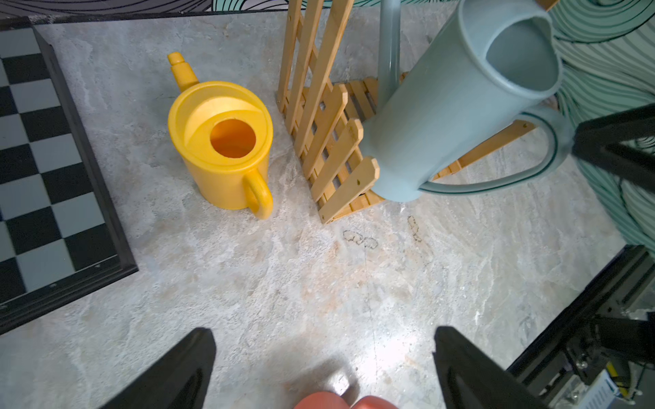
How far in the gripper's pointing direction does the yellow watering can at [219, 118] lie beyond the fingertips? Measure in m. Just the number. 0.173
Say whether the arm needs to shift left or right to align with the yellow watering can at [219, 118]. left
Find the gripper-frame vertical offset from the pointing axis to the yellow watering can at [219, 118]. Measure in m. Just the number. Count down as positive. -0.060
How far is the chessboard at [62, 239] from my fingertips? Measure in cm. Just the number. 29.6
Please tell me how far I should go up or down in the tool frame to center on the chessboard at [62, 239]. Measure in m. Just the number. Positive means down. 0.042
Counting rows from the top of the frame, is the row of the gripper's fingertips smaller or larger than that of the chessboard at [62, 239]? larger
